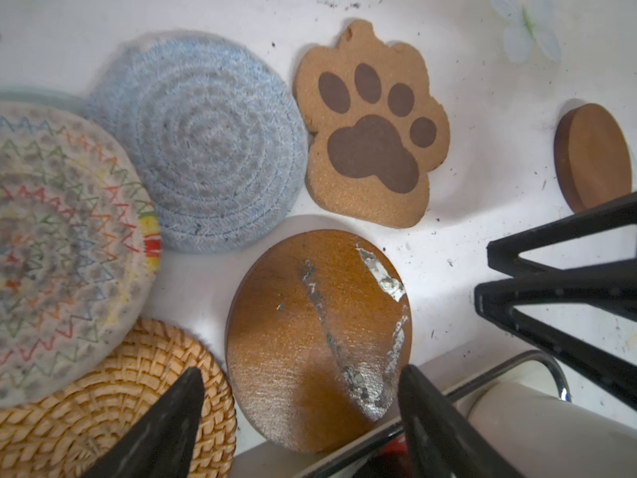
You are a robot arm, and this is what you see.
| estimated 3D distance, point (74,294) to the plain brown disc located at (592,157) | 400mm |
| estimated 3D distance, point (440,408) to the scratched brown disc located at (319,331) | 76mm |
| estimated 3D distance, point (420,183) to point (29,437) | 228mm |
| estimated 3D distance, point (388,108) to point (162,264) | 161mm |
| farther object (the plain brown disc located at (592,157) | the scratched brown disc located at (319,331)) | The plain brown disc |
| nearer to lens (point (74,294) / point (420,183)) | Point (74,294) |
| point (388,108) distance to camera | 179mm |
